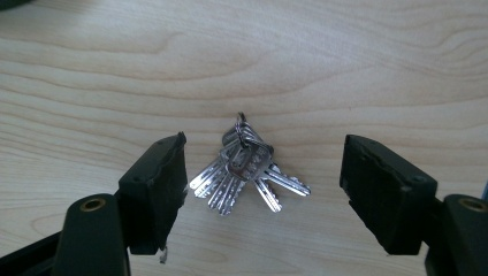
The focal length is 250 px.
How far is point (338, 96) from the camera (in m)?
0.142
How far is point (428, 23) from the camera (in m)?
0.135
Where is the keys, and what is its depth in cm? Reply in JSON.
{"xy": [248, 167], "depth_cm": 14.2}
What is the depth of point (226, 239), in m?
0.158
